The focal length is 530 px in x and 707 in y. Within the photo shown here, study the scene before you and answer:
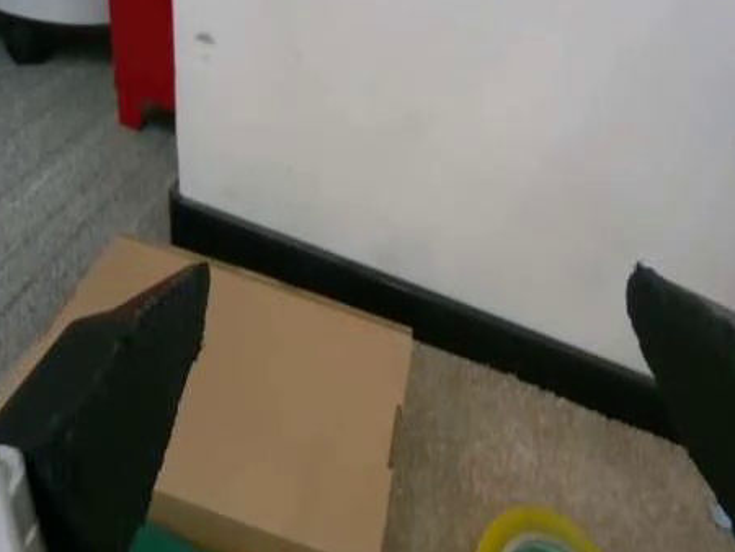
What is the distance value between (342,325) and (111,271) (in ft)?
0.706

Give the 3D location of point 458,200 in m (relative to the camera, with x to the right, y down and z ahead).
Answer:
(0.091, -0.056, 0.523)

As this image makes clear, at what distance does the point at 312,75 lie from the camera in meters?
0.508

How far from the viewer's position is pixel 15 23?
2.542ft

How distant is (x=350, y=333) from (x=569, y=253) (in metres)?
0.224

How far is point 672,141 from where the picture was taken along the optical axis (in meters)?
0.453

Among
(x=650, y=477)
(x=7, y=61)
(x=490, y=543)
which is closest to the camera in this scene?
(x=490, y=543)

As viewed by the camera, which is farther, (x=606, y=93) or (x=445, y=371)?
(x=445, y=371)

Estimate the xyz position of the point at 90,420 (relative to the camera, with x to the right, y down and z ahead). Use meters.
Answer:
(-0.041, 0.016, 0.079)

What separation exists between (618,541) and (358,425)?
266 millimetres

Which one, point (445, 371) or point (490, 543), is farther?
point (445, 371)

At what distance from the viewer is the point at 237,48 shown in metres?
0.515

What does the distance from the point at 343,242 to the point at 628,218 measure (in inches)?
11.11

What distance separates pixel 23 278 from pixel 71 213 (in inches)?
3.67

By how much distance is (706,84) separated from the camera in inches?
16.90

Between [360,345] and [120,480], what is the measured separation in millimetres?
409

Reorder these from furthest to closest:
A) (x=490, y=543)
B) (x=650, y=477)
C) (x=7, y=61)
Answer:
(x=7, y=61)
(x=650, y=477)
(x=490, y=543)

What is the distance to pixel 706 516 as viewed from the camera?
518 mm

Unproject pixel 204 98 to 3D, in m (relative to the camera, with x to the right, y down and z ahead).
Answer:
(-0.166, -0.137, 0.545)

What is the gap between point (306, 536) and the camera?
37.4 centimetres

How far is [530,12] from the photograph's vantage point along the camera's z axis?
44.1 centimetres

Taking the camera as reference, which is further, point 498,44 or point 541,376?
point 541,376

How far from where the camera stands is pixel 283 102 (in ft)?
1.727
